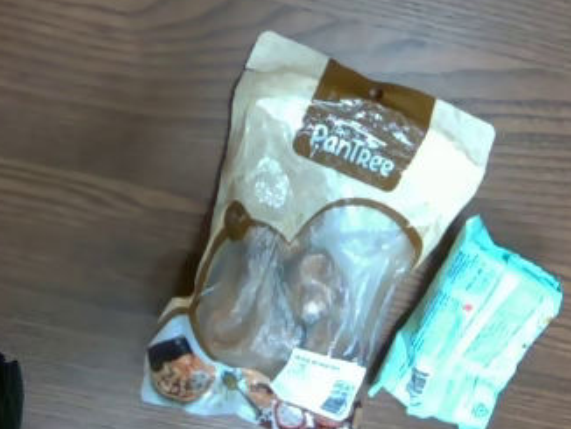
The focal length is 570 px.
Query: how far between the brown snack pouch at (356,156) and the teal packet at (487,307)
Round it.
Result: 12 cm
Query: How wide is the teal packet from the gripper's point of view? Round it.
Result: 7 cm
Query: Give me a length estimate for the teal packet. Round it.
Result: 12 cm
